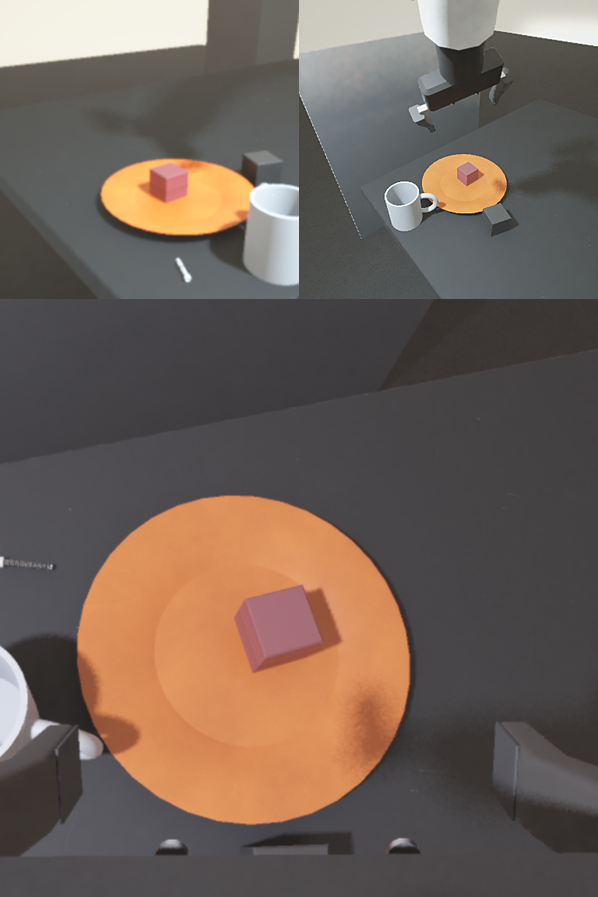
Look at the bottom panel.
Operator: As viewed from the wrist camera, by how much is the bolt above or below the gripper's line?
Robot: 1.2 centimetres up.
Operator: how far are the fingertips from the block at (x=276, y=628)?
Robot: Around 23.7 centimetres.
Operator: Gripper aimed at the plate, within 4 centimetres? Return a boolean.
Robot: False
Operator: quick check: the bolt left or right of the tool tip
Robot: Left.
Operator: Robot, how far forward along the gripper's axis is the plate from your fingertips?
Robot: Around 24.7 centimetres.
